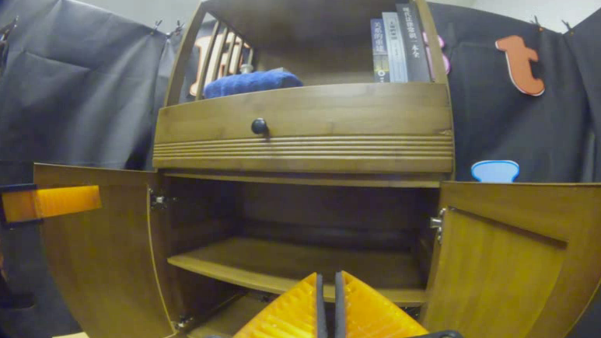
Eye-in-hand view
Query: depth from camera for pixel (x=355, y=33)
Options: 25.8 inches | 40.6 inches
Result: 25.8 inches
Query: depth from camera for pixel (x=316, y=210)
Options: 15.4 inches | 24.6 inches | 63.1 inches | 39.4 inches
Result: 24.6 inches
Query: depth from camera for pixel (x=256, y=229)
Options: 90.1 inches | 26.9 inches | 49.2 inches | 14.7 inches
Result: 26.9 inches
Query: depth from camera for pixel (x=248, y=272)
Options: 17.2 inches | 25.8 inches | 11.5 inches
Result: 17.2 inches
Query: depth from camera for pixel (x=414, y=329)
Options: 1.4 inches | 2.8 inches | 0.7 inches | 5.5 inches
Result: 2.8 inches
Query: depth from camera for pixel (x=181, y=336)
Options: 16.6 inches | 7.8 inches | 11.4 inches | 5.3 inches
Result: 16.6 inches
